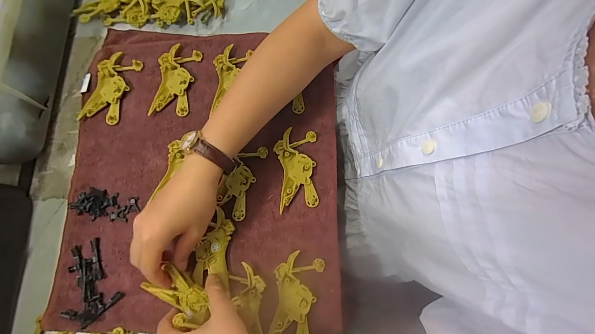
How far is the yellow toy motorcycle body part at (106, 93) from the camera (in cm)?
38.4
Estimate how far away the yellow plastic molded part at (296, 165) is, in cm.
34.9
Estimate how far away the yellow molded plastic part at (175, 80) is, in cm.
38.4
